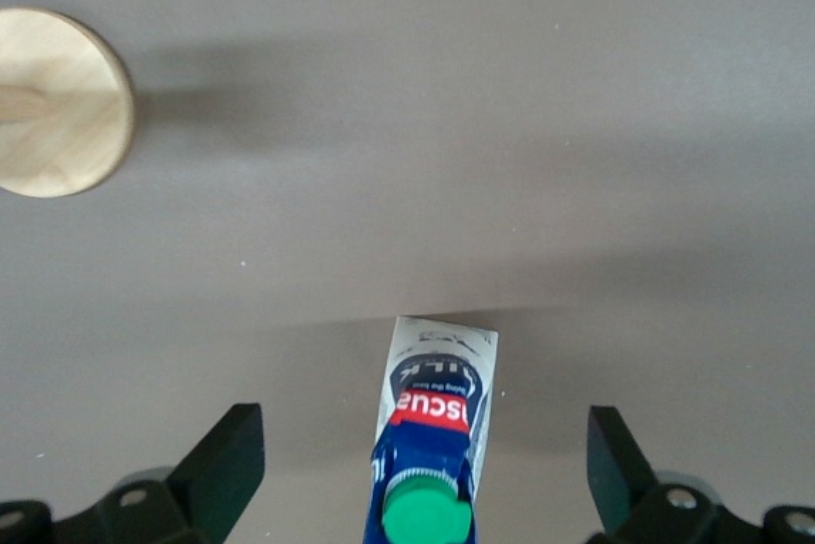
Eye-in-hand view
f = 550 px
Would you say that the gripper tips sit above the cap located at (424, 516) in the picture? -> yes
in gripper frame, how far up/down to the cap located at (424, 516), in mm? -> down 59 millimeters
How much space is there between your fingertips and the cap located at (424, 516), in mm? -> 79 millimeters
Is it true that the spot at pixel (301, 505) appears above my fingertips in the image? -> no
